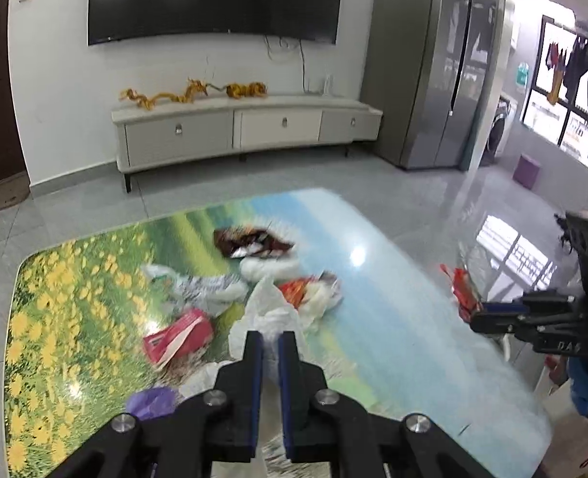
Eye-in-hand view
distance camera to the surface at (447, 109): 1.9m
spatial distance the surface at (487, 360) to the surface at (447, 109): 2.2m
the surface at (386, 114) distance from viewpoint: 2.1m
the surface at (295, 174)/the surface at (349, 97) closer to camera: the surface at (295, 174)
